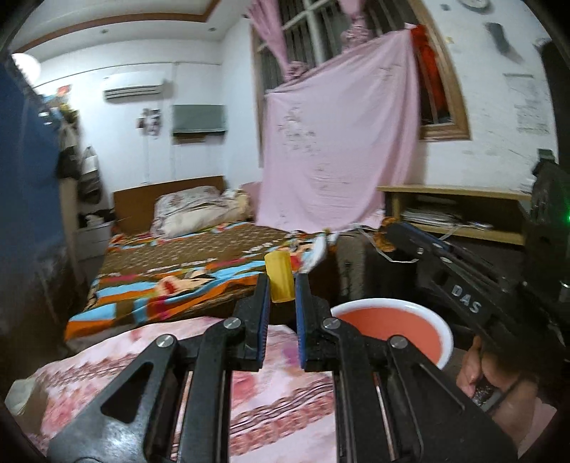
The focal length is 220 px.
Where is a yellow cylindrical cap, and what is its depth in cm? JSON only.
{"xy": [281, 277], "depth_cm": 11.9}
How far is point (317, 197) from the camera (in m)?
1.499
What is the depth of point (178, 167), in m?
2.365
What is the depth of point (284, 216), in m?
1.795
